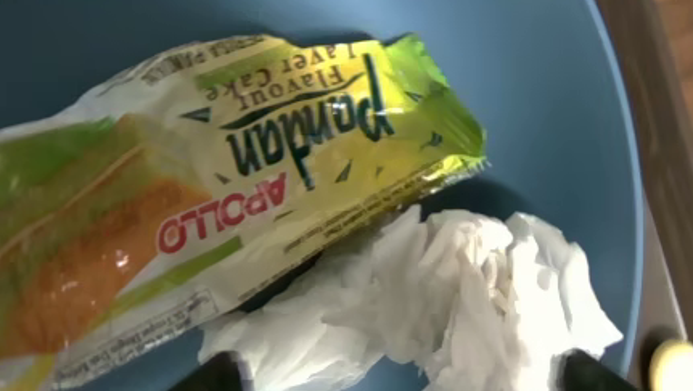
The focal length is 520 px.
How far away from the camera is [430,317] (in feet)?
0.347

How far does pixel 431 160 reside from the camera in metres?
0.127

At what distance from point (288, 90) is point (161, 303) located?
54mm

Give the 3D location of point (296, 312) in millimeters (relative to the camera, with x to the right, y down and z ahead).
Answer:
(-11, 26, 116)

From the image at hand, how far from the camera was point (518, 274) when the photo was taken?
106 mm

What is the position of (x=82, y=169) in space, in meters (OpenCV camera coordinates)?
(-0.049, -0.005, 0.102)

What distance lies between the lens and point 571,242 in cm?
12.1

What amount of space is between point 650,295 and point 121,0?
0.185 metres

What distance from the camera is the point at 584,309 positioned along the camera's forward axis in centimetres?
10.7

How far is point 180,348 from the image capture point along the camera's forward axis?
0.419 feet

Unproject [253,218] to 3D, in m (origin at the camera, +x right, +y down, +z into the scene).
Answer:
(-0.020, 0.005, 0.117)

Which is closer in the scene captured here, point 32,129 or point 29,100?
point 32,129

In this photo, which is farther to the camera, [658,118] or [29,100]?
[658,118]

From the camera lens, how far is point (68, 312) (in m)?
0.103

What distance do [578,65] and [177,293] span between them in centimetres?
10.4

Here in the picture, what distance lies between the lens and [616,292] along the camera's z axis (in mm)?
111

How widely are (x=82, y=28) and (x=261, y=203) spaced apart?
6.1cm

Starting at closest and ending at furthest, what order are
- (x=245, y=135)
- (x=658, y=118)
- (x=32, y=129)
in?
(x=32, y=129)
(x=245, y=135)
(x=658, y=118)

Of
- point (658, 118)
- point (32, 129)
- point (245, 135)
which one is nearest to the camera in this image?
point (32, 129)

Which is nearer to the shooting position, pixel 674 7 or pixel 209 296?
pixel 209 296

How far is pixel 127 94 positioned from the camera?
112mm

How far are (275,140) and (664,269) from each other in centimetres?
14.5
